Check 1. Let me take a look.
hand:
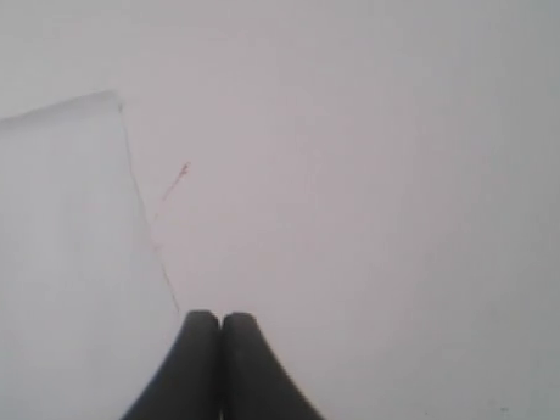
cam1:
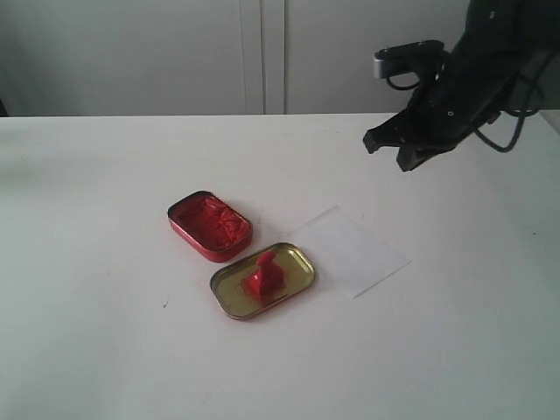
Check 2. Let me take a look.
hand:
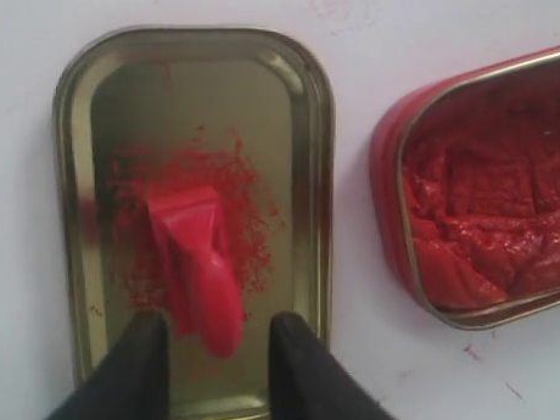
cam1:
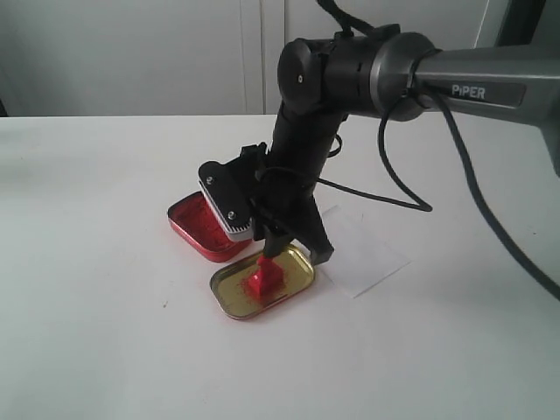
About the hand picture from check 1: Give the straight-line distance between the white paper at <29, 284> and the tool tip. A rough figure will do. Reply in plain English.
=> 15 cm in a straight line.
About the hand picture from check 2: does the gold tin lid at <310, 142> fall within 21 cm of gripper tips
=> yes
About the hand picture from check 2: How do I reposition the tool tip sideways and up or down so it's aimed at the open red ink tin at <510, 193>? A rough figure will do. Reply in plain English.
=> 11 cm right and 1 cm up to line up with the open red ink tin at <510, 193>.
